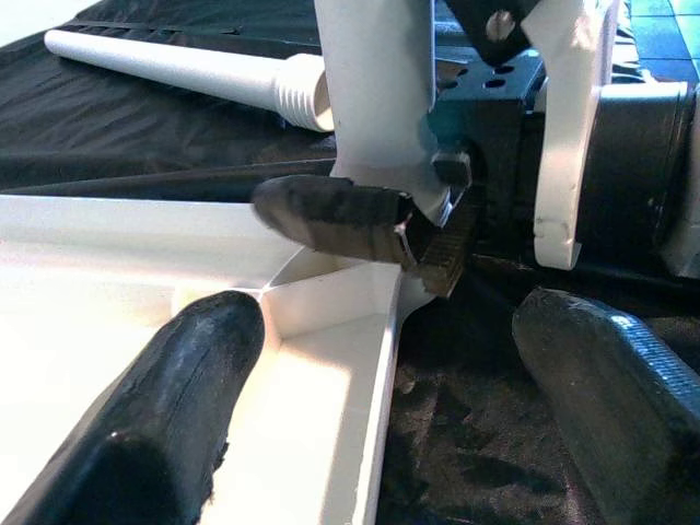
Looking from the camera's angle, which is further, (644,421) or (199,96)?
(199,96)

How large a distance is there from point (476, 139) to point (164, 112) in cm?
26.6

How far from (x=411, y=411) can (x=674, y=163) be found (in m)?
0.104

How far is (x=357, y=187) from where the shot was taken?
127mm

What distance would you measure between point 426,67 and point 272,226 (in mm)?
66

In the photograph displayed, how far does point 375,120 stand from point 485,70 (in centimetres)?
3.4

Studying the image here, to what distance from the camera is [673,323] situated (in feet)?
0.510

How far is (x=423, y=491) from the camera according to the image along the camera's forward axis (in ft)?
0.439

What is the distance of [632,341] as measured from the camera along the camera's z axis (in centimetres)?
6.8

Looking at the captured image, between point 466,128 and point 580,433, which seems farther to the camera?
point 466,128

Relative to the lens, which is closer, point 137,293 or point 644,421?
point 644,421

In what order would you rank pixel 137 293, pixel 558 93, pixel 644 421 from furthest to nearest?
1. pixel 137 293
2. pixel 558 93
3. pixel 644 421

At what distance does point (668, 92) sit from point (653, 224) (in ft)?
0.099

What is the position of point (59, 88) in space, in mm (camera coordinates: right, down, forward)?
(-247, -145, 361)

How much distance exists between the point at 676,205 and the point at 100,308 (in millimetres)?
198

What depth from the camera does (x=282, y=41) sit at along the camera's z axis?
1.257ft

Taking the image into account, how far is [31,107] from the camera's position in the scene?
0.343 meters

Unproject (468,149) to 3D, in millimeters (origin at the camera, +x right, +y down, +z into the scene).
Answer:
(30, -30, 118)

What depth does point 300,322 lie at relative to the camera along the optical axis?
0.161 metres

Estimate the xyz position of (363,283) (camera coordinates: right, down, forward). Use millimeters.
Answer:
(2, 7, 156)

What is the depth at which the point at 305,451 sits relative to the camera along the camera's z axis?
0.447 ft

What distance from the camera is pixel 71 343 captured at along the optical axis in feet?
0.573

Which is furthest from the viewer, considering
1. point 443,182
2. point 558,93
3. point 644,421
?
point 443,182
